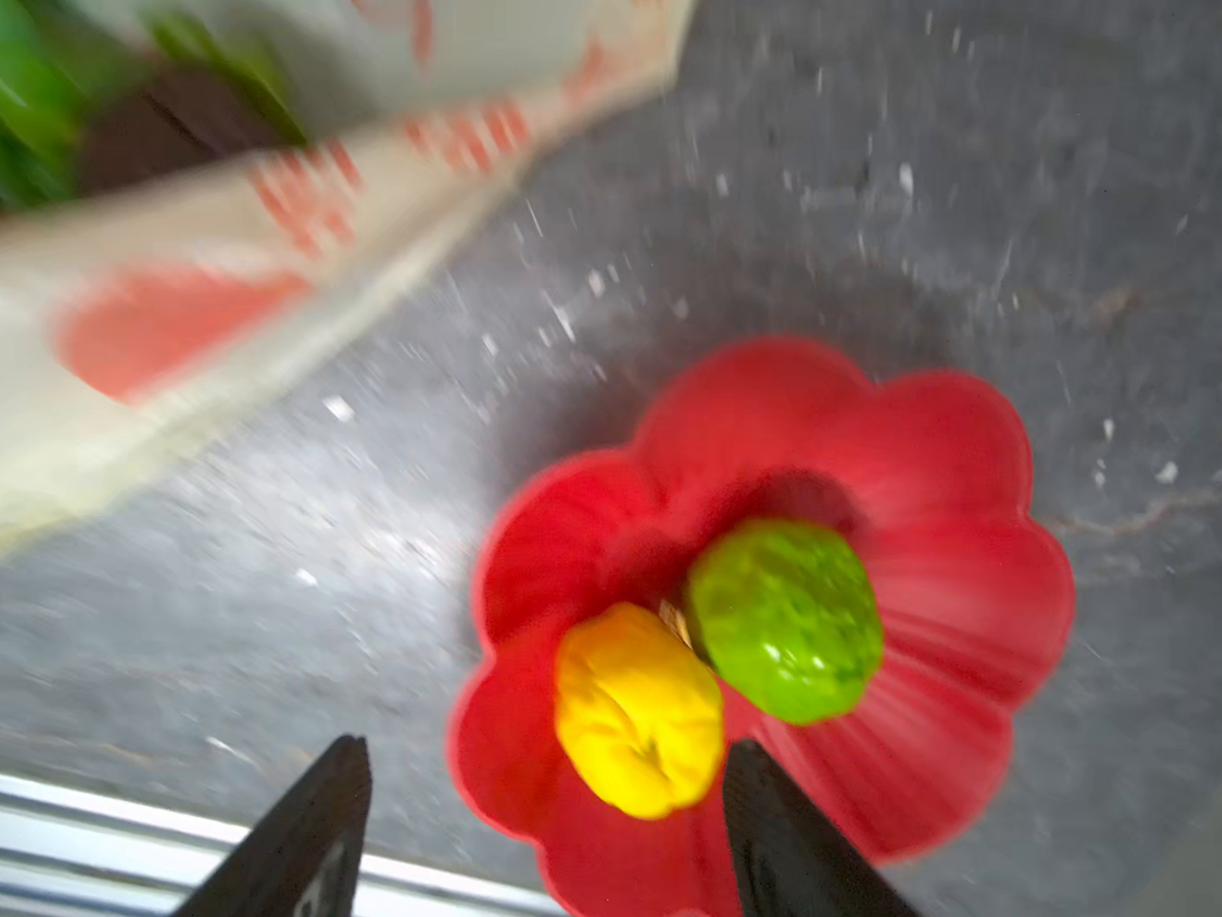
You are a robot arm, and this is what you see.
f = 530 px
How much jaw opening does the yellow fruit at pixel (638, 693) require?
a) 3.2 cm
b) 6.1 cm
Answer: b) 6.1 cm
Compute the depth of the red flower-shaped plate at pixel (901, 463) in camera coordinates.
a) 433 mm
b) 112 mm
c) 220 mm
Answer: c) 220 mm
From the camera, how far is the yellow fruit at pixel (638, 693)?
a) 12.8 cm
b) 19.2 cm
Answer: b) 19.2 cm
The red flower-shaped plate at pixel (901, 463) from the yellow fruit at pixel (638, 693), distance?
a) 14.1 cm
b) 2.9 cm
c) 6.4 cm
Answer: a) 14.1 cm
